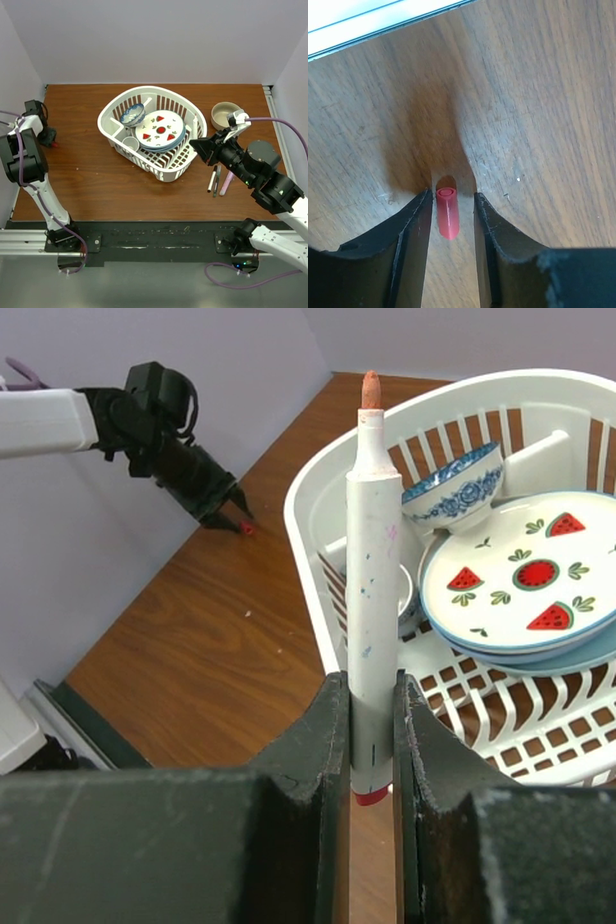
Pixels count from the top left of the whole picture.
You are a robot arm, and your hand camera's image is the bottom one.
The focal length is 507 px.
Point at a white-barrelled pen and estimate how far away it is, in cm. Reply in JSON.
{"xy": [370, 565], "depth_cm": 11.1}
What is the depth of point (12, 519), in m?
0.649
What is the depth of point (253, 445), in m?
0.879
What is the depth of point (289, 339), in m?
0.865
